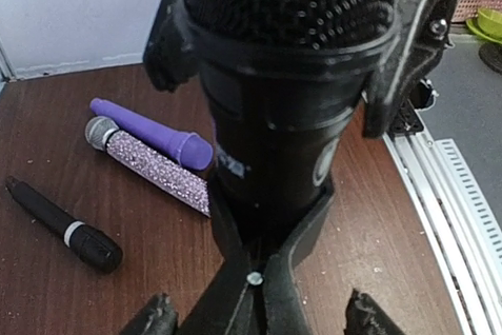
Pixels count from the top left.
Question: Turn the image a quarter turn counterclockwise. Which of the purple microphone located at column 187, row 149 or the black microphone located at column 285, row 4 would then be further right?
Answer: The purple microphone

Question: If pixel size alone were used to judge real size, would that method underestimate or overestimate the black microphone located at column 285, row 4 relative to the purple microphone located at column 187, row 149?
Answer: Overestimate

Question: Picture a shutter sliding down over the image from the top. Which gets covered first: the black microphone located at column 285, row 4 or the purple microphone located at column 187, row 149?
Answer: The black microphone

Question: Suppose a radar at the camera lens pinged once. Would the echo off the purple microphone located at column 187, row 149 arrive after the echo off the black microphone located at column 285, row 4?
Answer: Yes

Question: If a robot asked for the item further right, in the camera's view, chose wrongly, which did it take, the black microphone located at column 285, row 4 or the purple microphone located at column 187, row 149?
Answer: The purple microphone

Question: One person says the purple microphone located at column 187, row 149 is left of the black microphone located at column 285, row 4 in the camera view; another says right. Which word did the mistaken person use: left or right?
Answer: Right

